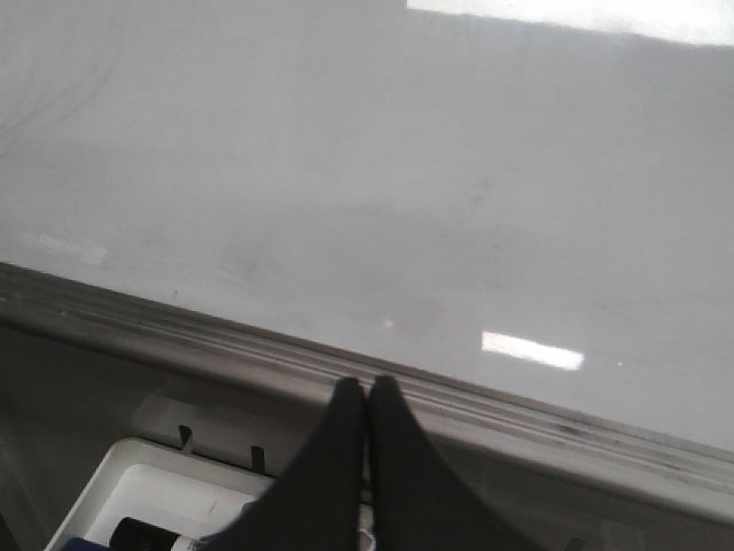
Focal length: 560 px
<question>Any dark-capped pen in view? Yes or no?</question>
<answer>Yes</answer>
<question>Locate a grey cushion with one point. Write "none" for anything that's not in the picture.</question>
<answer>none</answer>
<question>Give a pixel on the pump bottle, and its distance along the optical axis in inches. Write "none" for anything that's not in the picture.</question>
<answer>none</answer>
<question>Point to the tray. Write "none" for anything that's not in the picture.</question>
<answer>127,471</answer>
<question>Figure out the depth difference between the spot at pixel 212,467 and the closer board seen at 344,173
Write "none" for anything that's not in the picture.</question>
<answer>Around 4.3 inches</answer>
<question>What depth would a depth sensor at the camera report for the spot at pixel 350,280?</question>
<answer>Around 7.8 inches</answer>
